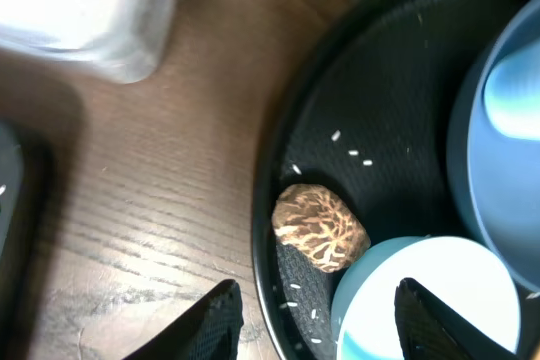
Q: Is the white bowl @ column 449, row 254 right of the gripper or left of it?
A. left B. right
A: B
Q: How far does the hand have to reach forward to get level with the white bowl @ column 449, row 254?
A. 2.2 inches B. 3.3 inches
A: B
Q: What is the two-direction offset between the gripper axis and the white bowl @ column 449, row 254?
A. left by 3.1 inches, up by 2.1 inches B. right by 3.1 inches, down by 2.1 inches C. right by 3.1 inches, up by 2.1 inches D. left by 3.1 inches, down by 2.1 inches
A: B
